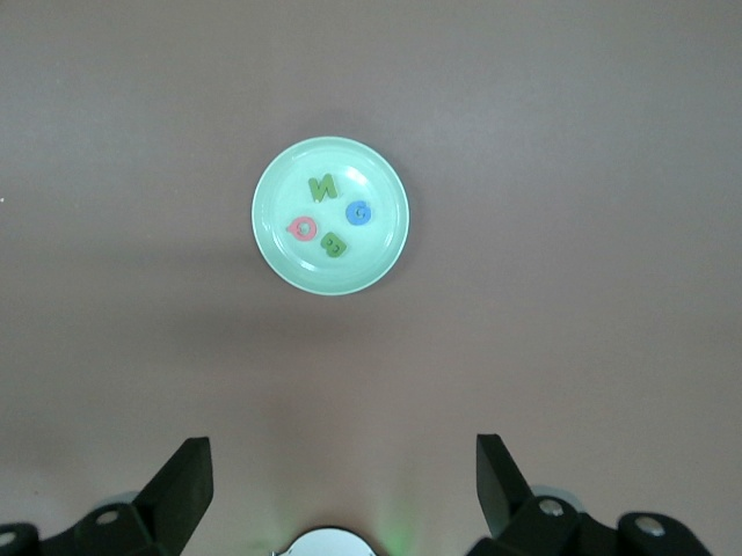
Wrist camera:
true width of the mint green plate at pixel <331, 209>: 0.20 meters
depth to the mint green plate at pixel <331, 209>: 0.58 meters
